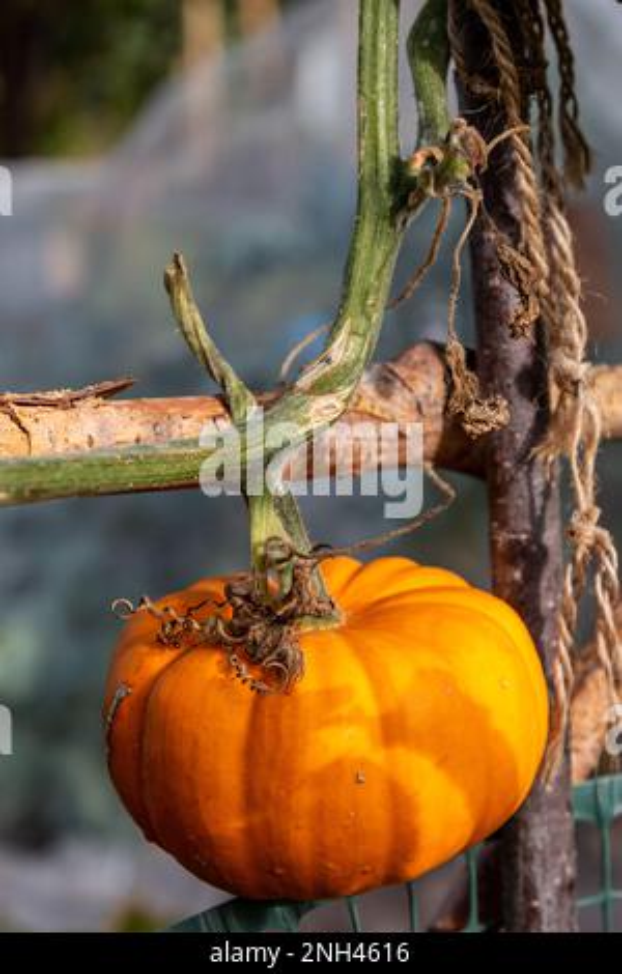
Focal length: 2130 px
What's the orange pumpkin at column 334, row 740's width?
10.3 cm.
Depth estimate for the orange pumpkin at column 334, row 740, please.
48.7 cm.
